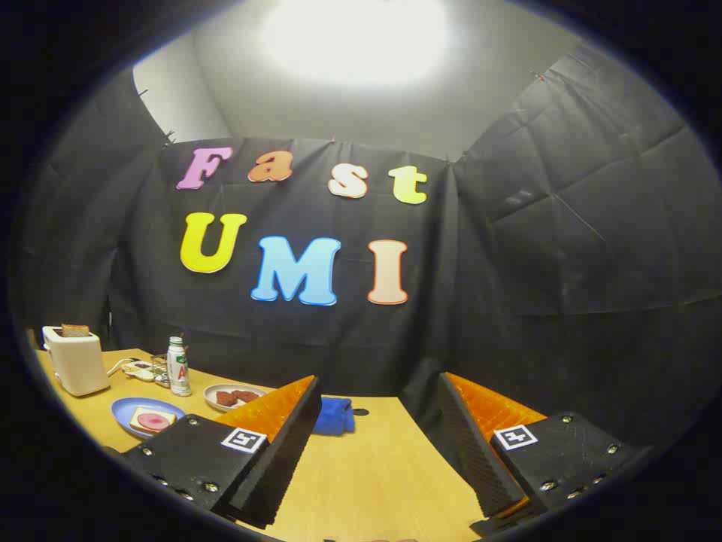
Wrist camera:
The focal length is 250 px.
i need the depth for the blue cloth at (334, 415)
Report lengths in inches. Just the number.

18.6

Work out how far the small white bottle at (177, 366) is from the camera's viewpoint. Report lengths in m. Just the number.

0.488

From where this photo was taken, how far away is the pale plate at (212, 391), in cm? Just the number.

57.1

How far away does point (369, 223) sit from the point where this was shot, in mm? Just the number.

1092

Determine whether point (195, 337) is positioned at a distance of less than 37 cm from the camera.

no

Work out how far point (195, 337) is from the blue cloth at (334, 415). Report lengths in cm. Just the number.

75.6

